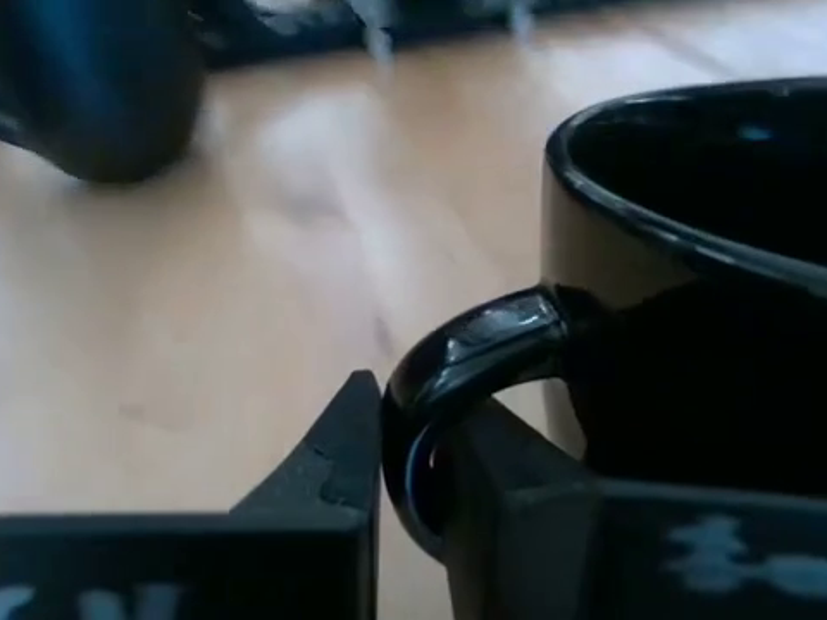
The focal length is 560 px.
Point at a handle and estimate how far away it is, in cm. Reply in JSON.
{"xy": [495, 350], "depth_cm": 8.8}
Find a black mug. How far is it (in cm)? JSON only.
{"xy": [702, 317], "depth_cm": 7.3}
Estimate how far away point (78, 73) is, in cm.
24.5
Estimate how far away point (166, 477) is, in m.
0.168
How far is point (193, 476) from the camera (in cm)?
16.7
